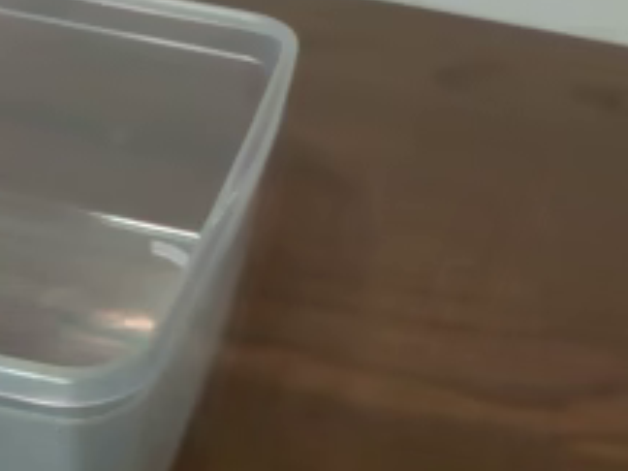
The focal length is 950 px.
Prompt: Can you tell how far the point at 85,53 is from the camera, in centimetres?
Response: About 34.0 cm.

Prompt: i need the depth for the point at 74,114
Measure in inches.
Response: Roughly 14.1 in from the viewpoint.

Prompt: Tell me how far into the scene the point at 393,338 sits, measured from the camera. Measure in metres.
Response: About 0.358 m from the camera.

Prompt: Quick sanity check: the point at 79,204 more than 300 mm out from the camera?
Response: yes

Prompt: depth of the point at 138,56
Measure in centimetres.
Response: Roughly 33.5 cm from the viewpoint.

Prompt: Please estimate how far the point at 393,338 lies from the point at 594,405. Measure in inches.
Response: About 3.0 in apart.

